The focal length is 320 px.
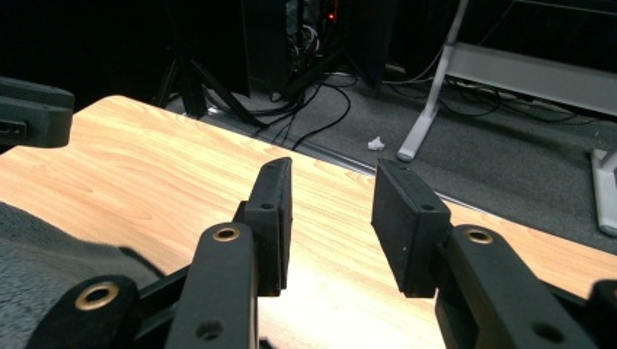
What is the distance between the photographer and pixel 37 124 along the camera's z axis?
16.9 centimetres

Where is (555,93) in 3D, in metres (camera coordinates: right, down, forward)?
(0.971, -0.320, 1.226)

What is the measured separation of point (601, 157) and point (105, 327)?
5.793 feet

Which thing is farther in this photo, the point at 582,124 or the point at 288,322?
the point at 582,124

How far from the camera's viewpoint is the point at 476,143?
1424 mm

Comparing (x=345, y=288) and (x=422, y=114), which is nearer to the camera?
(x=345, y=288)

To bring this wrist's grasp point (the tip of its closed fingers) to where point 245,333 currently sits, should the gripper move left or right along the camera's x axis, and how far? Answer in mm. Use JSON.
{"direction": "left", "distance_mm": 18}

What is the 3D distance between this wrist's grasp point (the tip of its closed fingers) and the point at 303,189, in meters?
0.277

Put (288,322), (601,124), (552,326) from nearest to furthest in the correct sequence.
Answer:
(552,326) → (288,322) → (601,124)

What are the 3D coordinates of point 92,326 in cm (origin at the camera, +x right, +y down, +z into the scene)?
(-3.3, 2.4, 4.9)

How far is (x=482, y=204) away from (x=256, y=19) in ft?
3.928

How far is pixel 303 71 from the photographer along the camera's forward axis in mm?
1715

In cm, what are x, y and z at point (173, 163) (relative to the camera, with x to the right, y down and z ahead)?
(-17.9, -1.6, 42.3)

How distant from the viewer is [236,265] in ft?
0.198

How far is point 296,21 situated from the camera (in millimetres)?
1536

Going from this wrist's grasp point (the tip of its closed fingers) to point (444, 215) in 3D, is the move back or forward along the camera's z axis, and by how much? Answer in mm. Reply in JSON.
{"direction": "back", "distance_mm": 36}

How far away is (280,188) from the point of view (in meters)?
0.086

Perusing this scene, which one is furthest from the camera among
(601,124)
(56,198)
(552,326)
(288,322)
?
(601,124)

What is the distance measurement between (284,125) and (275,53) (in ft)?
1.109

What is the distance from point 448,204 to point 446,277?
0.326 m

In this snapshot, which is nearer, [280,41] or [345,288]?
[345,288]

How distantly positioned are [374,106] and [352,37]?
407 millimetres

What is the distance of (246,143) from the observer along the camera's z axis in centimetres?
45.2

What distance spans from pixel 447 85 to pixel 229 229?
6.439ft

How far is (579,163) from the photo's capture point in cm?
131.7

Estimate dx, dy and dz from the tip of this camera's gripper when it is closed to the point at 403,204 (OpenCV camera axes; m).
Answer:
(0.016, -0.001, -0.031)

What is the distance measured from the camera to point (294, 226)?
35.1 centimetres
